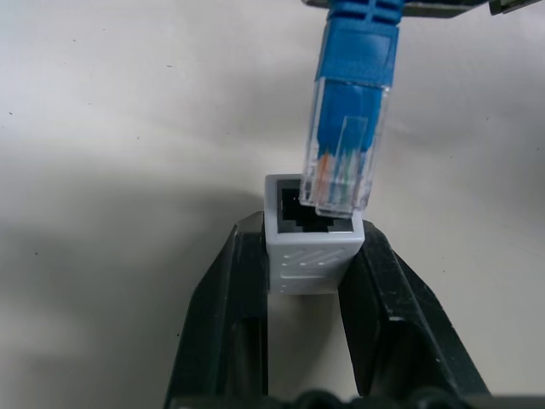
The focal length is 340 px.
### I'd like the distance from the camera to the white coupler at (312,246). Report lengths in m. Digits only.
0.073

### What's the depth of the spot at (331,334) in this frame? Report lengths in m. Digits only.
0.092

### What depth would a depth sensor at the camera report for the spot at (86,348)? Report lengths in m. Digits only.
0.086

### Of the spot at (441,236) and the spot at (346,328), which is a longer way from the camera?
spot at (441,236)

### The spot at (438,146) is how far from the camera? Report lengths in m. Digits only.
0.126

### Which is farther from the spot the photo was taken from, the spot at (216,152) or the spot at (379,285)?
spot at (216,152)

